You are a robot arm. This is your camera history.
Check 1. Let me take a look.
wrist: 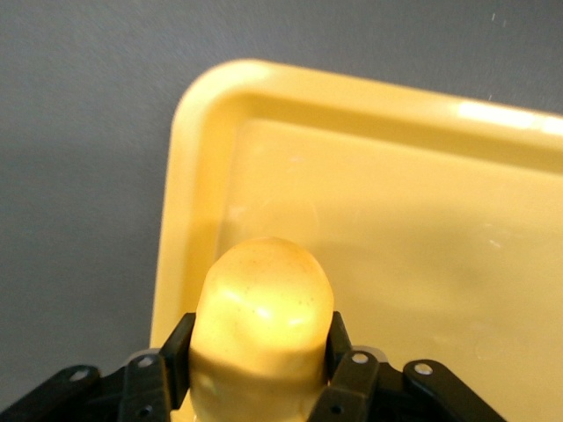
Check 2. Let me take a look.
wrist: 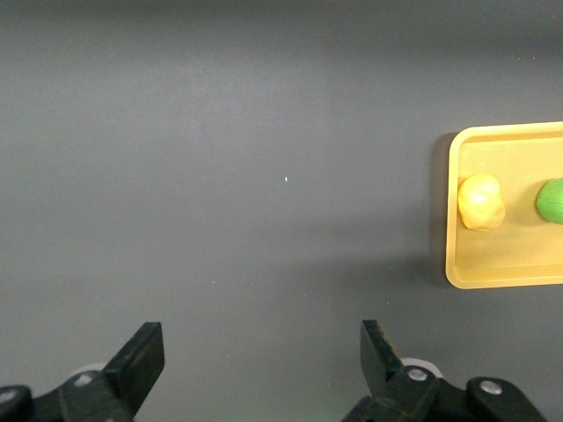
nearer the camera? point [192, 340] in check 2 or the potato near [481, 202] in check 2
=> The potato near [481, 202] in check 2
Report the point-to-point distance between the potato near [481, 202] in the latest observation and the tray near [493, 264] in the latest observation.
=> 14.1 cm
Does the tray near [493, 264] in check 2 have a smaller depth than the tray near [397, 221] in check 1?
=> No
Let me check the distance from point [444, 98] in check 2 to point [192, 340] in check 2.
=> 59.6 cm
